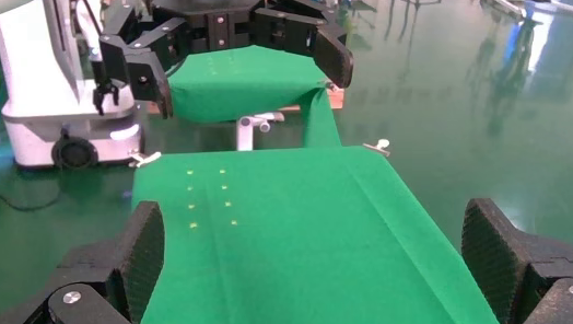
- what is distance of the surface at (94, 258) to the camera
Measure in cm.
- approximately 11.2 cm
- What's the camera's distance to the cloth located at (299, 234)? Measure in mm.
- approximately 820 mm
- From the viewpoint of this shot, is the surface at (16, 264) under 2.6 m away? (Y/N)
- Y
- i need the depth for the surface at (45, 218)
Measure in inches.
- approximately 65.6 in
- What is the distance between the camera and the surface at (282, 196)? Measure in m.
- approximately 0.916 m
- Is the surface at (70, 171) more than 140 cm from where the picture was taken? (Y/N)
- Y
